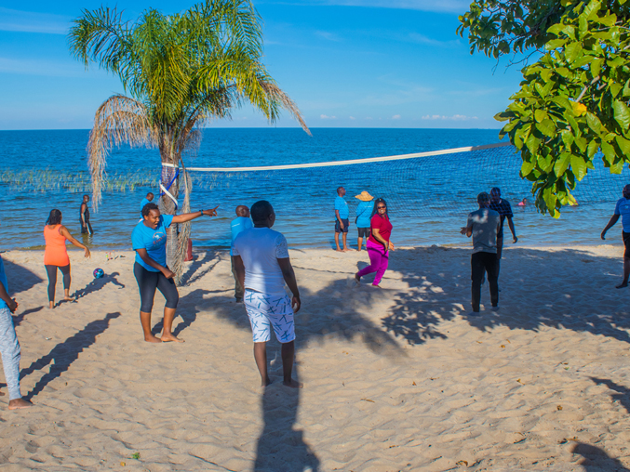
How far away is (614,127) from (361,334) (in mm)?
4282

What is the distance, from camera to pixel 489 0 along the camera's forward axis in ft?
18.7

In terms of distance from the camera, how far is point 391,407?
14.4 ft

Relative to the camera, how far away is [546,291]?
824cm

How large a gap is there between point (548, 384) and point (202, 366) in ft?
12.3

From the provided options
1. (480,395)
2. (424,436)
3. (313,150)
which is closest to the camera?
(424,436)

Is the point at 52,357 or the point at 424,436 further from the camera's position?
the point at 52,357

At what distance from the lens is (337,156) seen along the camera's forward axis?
195ft

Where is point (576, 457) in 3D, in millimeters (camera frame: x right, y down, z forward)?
(1890, 1605, 3370)

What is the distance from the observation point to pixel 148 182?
33.0 metres

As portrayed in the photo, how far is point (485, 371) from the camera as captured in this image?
514 centimetres

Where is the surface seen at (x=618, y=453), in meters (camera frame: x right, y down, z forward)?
(2.18, 1.57, 3.36)

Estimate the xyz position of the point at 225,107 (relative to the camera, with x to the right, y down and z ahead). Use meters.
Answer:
(-1.65, -2.37, 8.45)

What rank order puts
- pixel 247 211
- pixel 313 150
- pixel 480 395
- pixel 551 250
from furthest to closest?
pixel 313 150, pixel 551 250, pixel 247 211, pixel 480 395

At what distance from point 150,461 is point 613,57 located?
4.13 m

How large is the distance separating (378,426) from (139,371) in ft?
9.18

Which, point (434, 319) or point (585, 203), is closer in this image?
point (434, 319)

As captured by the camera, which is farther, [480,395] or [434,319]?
[434,319]

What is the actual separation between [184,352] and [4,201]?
22.5 meters

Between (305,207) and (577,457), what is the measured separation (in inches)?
717

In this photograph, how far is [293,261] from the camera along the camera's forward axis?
36.7 feet

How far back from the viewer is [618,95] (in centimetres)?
269

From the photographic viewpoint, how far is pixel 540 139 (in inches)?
99.5
